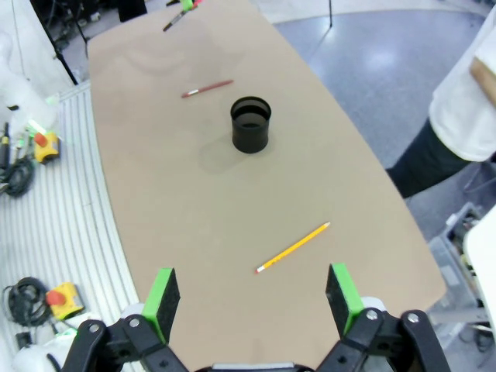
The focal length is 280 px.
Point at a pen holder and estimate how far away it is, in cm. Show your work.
Location: (250, 111)
Opposite edges: (250, 97), (250, 153)
Apparent span = 153 - 97 = 56 px
Real span ≈ 12.1 cm
Distance = focal length · real span / apparent span = 280 · 12.1 / 56 = 60.5 cm
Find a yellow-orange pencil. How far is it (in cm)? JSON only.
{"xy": [324, 226], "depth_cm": 55.5}
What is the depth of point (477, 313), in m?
0.620
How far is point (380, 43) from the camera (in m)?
2.161
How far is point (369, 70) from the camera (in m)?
2.008
